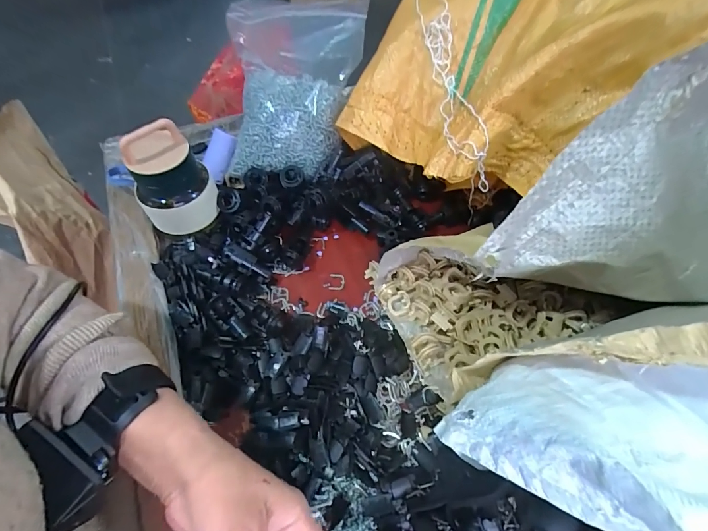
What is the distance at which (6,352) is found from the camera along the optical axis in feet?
0.777

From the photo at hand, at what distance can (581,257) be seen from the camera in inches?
9.87

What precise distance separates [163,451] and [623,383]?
29.8cm

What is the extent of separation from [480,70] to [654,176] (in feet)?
0.721

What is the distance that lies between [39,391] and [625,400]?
1.230ft

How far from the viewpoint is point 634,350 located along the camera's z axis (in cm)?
19.0

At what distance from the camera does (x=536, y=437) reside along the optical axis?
0.736ft

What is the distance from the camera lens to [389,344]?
355mm

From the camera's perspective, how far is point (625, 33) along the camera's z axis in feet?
0.930

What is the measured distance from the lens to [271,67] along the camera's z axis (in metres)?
0.423

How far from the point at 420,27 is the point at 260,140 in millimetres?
204

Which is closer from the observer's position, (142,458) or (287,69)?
(142,458)

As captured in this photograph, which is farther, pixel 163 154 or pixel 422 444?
pixel 163 154

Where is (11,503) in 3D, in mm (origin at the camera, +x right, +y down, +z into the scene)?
(-155, 108, 166)

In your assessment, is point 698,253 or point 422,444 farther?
point 422,444

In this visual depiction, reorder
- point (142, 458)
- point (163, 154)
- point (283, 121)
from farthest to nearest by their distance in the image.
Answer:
point (283, 121) > point (163, 154) > point (142, 458)

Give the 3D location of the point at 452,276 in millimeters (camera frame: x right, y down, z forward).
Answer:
(101, 11, 377)

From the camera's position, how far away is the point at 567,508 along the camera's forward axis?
22.3cm

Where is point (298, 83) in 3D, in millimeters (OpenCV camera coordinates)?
(-62, -205, 414)

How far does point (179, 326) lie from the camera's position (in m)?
0.352

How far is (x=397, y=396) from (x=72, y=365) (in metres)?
0.250

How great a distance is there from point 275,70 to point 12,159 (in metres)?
0.657

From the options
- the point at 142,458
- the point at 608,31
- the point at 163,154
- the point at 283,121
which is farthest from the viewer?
the point at 283,121
